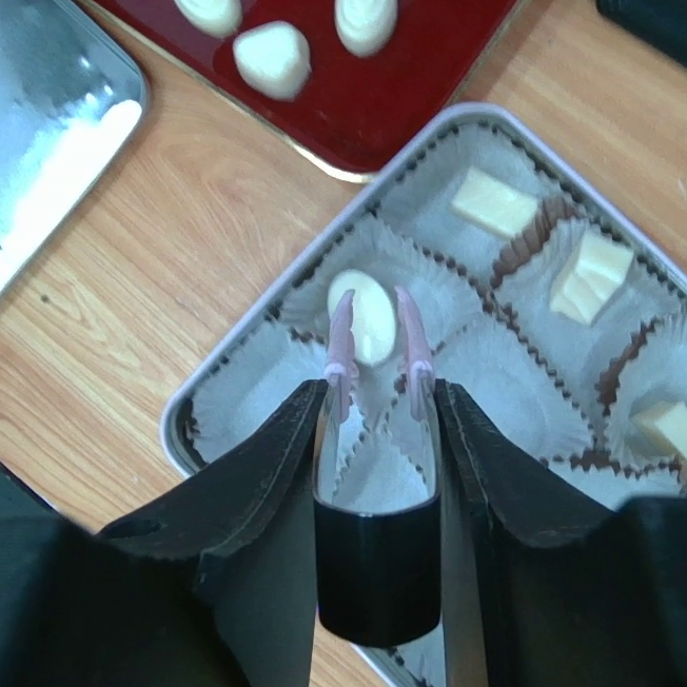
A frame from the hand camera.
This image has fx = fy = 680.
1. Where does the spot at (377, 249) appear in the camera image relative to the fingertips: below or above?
Above.
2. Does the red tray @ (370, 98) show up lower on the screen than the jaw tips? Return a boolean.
False.
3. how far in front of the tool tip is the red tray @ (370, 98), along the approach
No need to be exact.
7 inches.
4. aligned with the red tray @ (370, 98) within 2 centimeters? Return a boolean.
False
